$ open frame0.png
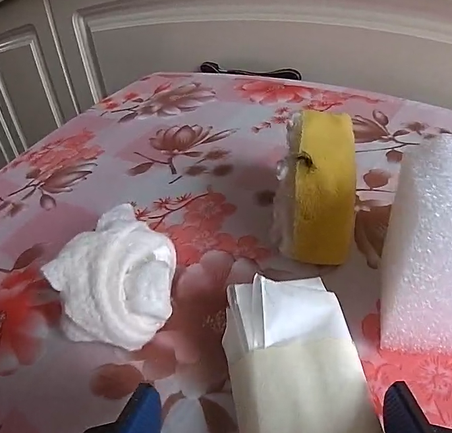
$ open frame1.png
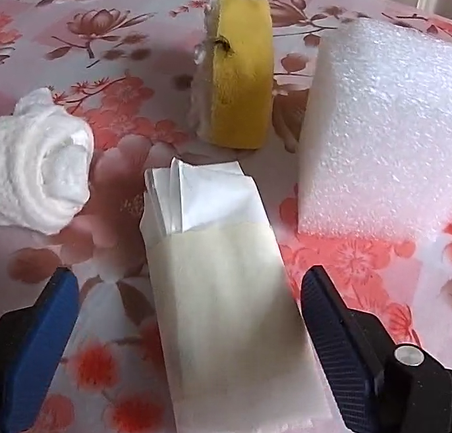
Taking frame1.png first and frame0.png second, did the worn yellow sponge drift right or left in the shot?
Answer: right
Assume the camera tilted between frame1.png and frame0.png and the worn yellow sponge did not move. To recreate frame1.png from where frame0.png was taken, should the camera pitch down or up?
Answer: down
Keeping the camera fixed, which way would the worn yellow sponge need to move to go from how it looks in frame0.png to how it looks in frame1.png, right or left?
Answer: left
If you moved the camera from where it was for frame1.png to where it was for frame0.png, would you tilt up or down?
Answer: up
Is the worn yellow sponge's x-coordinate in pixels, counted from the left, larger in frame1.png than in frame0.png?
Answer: no
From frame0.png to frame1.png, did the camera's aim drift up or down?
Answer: down
